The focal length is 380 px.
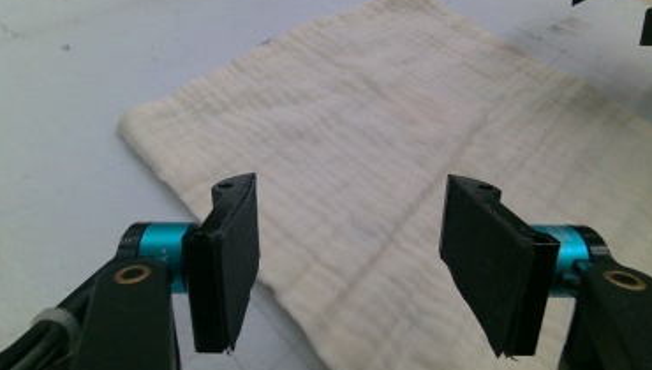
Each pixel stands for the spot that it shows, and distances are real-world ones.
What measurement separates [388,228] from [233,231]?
12.8 cm

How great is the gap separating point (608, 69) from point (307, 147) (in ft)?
0.932

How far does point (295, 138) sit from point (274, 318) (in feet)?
0.349

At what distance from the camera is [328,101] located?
0.824 feet

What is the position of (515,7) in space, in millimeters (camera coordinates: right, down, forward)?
(187, -176, 383)

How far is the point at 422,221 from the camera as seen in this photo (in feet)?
0.663

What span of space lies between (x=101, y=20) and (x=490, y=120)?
0.939ft

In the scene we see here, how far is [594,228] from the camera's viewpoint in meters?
0.217

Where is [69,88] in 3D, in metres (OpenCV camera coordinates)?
(-0.155, -0.058, 0.224)

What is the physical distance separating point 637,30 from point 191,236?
19.10 inches

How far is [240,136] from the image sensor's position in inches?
8.67

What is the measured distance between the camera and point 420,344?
0.530 ft

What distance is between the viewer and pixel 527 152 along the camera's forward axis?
249mm

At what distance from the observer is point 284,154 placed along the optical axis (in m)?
0.216

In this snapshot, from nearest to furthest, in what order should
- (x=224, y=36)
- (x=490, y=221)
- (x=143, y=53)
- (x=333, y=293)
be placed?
(x=490, y=221) → (x=333, y=293) → (x=143, y=53) → (x=224, y=36)

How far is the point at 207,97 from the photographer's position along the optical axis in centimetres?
23.7

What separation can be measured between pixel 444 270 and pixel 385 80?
5.80 inches

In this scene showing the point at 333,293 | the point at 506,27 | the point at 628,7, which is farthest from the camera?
the point at 628,7

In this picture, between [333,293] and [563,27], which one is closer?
[333,293]

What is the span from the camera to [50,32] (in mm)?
254

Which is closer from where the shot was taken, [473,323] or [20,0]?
[473,323]

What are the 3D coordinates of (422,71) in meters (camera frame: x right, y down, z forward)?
(0.072, -0.086, 0.290)
